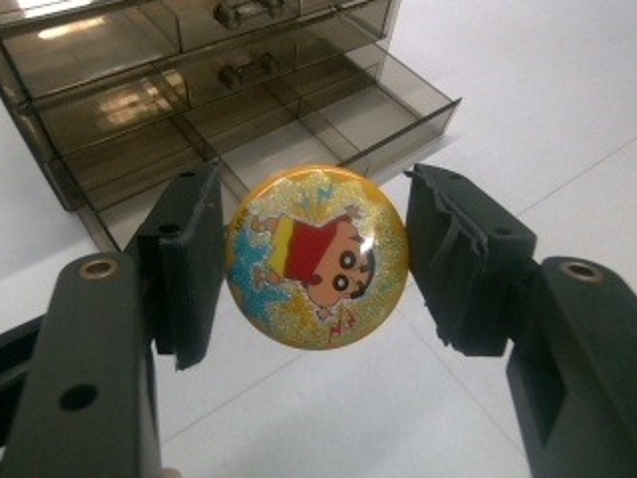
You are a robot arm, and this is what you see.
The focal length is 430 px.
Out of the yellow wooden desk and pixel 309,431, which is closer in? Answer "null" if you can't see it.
null
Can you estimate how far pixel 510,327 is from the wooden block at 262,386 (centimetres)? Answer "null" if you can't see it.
null
